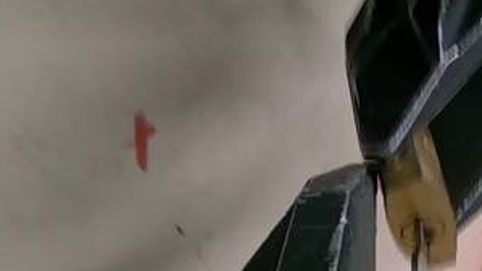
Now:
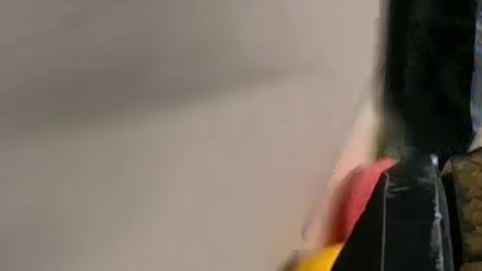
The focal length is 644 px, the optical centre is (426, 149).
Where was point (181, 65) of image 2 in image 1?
hidden
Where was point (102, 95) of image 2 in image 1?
hidden
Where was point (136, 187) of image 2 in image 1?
out of view
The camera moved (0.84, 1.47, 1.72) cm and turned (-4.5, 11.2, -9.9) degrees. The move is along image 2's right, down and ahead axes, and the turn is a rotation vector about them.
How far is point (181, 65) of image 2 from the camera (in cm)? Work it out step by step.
Same point in image 1: hidden, so can't triangulate
Depth ≈ 24.4 cm
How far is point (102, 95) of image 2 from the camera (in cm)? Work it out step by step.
Same point in image 1: hidden, so can't triangulate
Depth ≈ 20.5 cm
